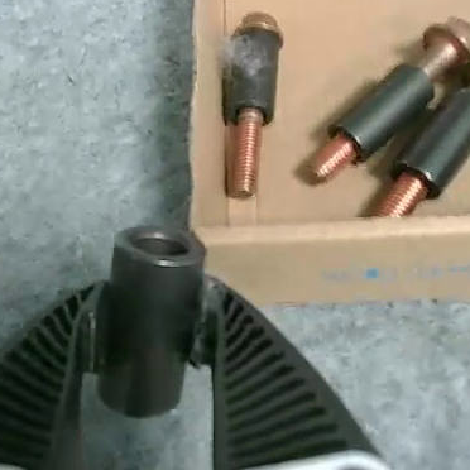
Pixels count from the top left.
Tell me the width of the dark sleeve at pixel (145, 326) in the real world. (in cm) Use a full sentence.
The dark sleeve at pixel (145, 326) measures 2.2 cm across.
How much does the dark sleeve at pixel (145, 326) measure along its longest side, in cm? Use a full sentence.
From one end to the other, the dark sleeve at pixel (145, 326) is roughly 4.0 cm.
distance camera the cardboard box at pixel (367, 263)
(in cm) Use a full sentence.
The z-distance from the camera to the cardboard box at pixel (367, 263) is 14.5 cm.
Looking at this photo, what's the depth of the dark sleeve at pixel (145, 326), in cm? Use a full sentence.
From the viewpoint of this photo, the dark sleeve at pixel (145, 326) is 11.5 cm away.
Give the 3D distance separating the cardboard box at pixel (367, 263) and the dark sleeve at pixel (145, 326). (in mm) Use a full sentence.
The distance separating the cardboard box at pixel (367, 263) and the dark sleeve at pixel (145, 326) is roughly 63 mm.
